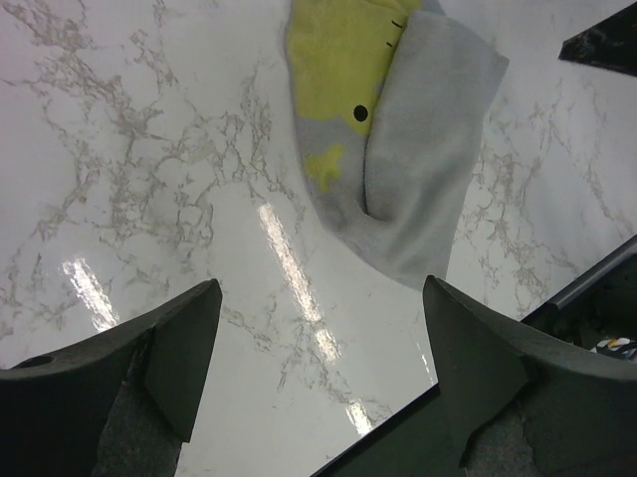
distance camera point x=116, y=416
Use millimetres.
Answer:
It's about 76 millimetres away.
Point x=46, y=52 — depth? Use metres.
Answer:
It's roughly 0.255 metres from the lens.
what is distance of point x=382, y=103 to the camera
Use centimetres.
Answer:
Looks like 34.8 centimetres.
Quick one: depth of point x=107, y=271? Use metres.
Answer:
Maybe 0.278 metres.
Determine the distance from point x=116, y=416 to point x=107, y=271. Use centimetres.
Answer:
The distance is about 23.2 centimetres.
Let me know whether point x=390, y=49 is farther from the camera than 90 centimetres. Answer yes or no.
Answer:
No
